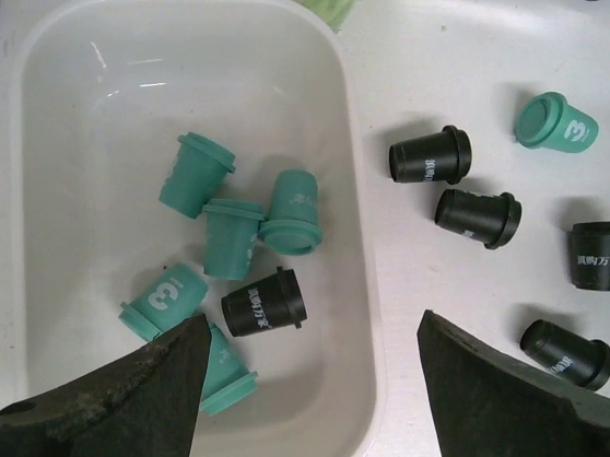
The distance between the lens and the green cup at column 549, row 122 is 26.4 cm.
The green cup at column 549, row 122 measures 3.3 cm across.
